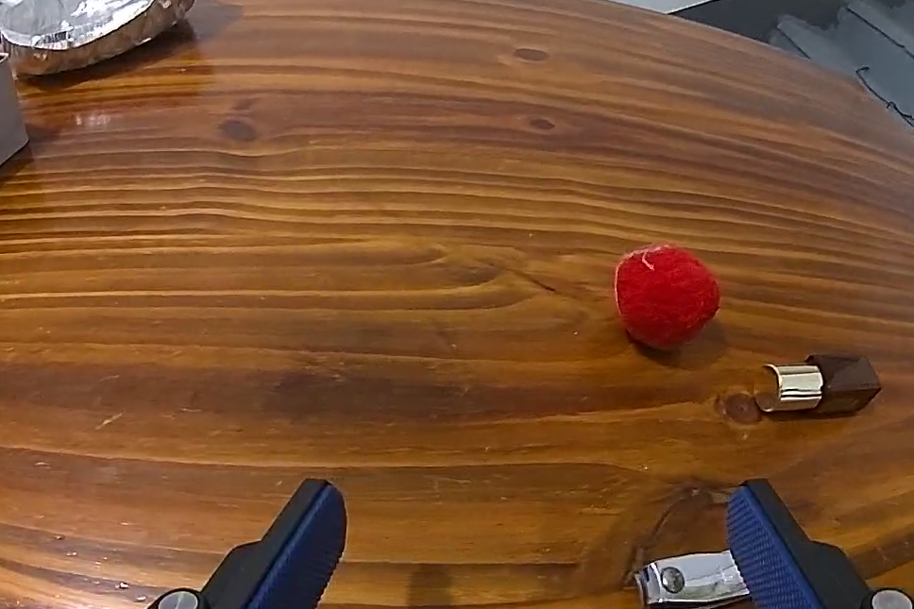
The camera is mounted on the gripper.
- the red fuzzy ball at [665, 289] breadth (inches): 1.5
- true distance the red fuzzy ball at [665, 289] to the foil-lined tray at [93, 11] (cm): 53.6
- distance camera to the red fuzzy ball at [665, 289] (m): 0.203
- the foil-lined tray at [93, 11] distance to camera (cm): 34.7
